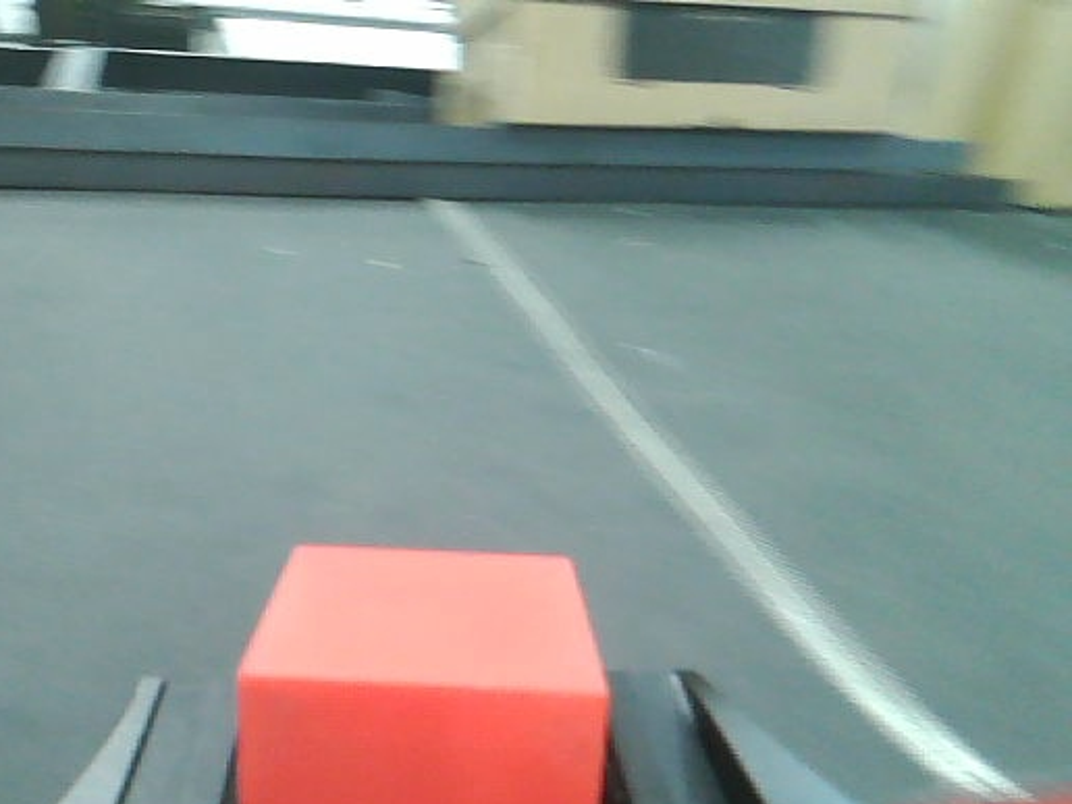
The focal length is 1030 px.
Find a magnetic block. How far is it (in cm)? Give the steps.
Location: (420, 759)
Edge pixels: (237, 770), (605, 770)
Size in the image = 605 - 237 = 368 px
Physical size ≈ 3.5 cm
Depth = focal length * physical size / size in the image = 1030 * 3.5 / 368 = 9.8 cm
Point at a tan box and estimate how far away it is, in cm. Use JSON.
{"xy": [719, 63], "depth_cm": 115.7}
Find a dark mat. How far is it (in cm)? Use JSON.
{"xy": [55, 416], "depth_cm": 63.9}
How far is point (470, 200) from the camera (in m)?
1.19
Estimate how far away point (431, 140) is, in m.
1.15
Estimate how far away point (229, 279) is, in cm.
87.4
